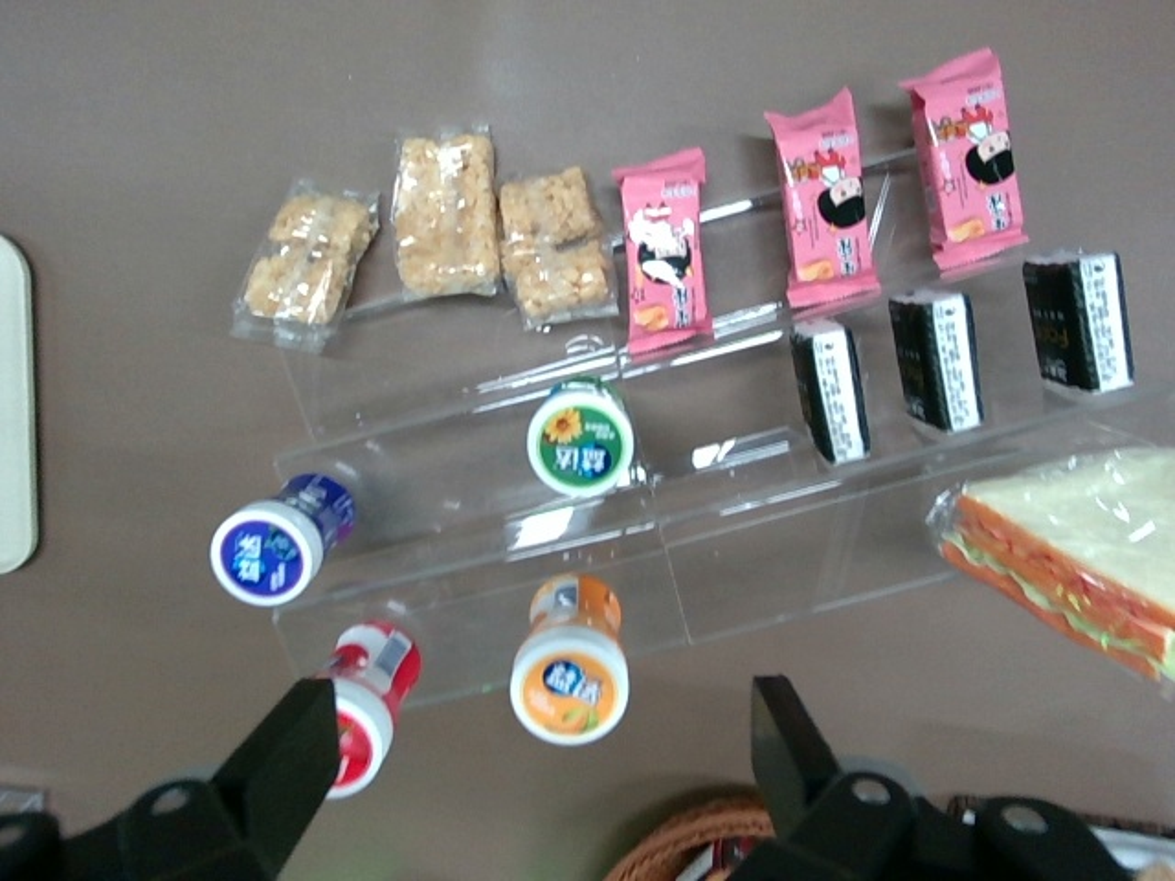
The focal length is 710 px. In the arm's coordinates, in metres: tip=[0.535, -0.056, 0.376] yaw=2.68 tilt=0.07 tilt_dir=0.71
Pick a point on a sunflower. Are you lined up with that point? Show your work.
Sunflower: at (564, 426)
Going straight down, the gripper lands at: (590, 463)
Error right in the picture ≈ -0.013 m
Error up in the picture ≈ 0.019 m
Picture right, in the arm's axes = (cos(yaw), sin(yaw)) = (cos(2.68), sin(2.68)) = (-0.895, 0.445)
Picture up, in the arm's axes = (-sin(yaw), cos(yaw)) = (-0.445, -0.895)
Move = error right · picture right + error up · picture up = -0.013 · (-0.895, 0.445) + 0.019 · (-0.445, -0.895) = (0.003, -0.023) m
Target = tip + move = (0.535, -0.056) + (0.003, -0.023) = (0.538, -0.079) m
Distance to move = √(0.003² + (-0.023)²) = 0.023 m
Lined up (within 0.02 m)? 0.023 ≥ 0.02, so no
